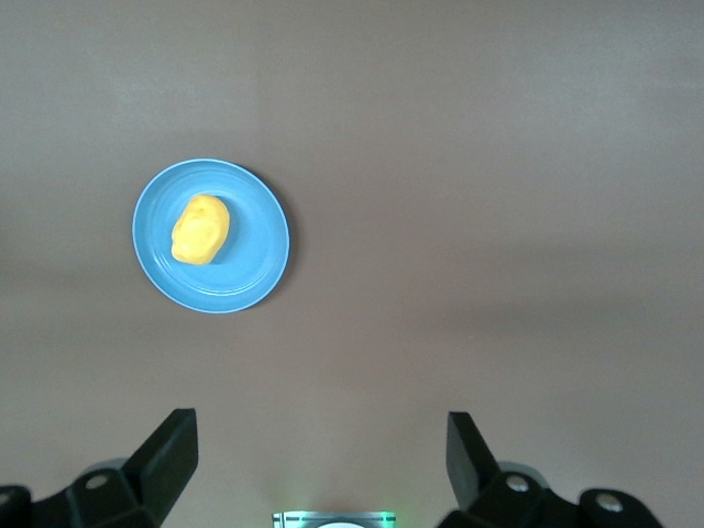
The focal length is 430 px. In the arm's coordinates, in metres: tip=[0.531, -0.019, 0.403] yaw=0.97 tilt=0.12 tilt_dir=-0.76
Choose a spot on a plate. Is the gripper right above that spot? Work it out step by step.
Plate: at (248, 266)
Where the gripper would land: (348, 240)
Gap right in the picture ~ -0.132 m
Gap up in the picture ~ -0.032 m
Picture right, in the arm's axes = (cos(yaw), sin(yaw)) = (cos(0.97), sin(0.97)) = (0.565, 0.825)
Picture up, in the arm's axes = (-sin(yaw), cos(yaw)) = (-0.825, 0.565)
Move = gap right * picture right + gap up * picture up = -0.132 * (0.565, 0.825) + (-0.032) * (-0.825, 0.565) = (-0.048, -0.127) m
Goal = tip + move = (0.531, -0.019) + (-0.048, -0.127) = (0.483, -0.146) m
Length of the move = sqrt((-0.048)**2 + (-0.127)**2) = 0.136 m
Lined up (within 0.02 m)? 0.136 >= 0.02, so no
